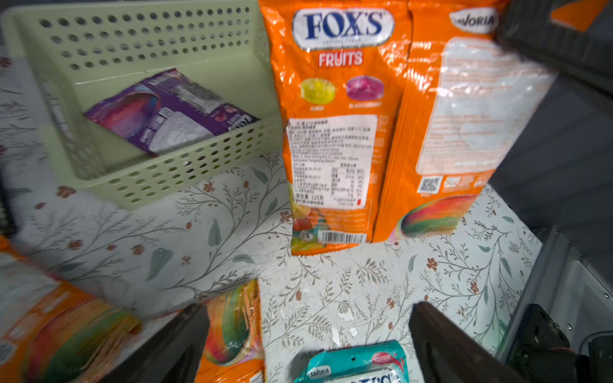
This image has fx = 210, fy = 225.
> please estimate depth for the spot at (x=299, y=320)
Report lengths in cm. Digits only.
24.6
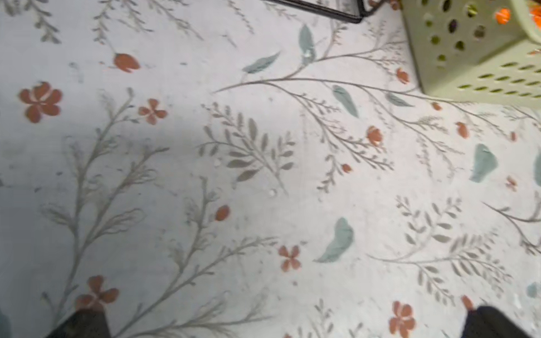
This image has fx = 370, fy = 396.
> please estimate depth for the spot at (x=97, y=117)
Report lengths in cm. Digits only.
16.8
